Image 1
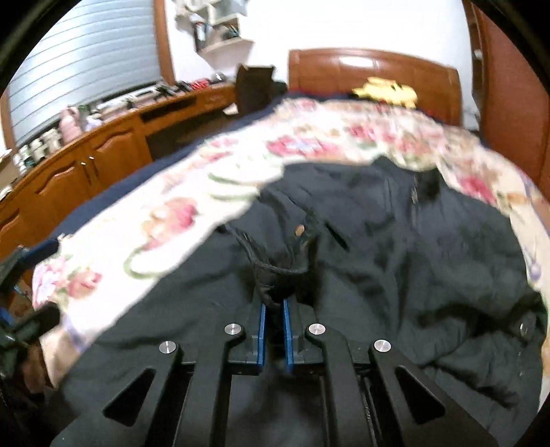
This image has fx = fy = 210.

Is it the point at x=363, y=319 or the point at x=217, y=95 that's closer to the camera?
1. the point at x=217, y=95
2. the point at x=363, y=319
2
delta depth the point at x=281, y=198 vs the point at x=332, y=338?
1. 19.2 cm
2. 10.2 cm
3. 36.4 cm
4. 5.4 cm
1
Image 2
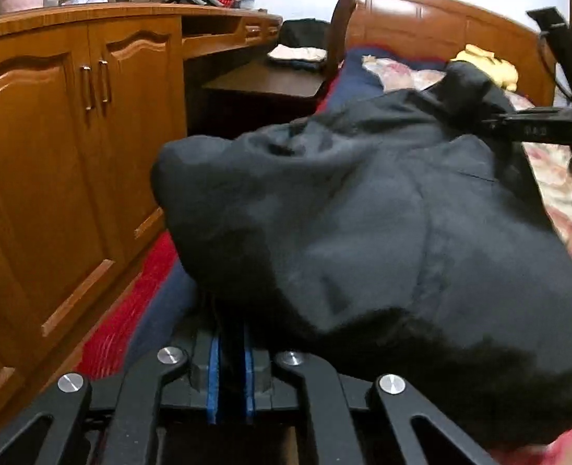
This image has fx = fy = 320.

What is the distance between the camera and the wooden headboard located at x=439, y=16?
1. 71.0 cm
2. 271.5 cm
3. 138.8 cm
3
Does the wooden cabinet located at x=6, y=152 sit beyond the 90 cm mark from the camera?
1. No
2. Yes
1
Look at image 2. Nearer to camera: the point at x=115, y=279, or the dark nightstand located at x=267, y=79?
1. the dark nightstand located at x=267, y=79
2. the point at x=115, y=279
2
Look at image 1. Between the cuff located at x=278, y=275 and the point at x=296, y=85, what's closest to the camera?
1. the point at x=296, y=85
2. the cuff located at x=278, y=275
2
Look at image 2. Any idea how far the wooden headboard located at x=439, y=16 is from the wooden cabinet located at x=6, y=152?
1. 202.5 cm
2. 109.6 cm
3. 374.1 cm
1
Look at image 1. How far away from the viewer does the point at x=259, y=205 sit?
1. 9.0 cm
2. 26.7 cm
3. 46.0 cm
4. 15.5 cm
2
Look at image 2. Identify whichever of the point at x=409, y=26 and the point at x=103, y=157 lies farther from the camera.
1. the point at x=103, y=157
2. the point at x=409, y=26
2
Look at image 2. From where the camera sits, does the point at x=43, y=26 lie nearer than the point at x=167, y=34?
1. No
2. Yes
2
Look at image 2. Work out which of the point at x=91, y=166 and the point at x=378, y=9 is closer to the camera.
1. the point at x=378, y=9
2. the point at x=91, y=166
2
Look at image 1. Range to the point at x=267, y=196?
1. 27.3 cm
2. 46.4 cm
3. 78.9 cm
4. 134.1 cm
1
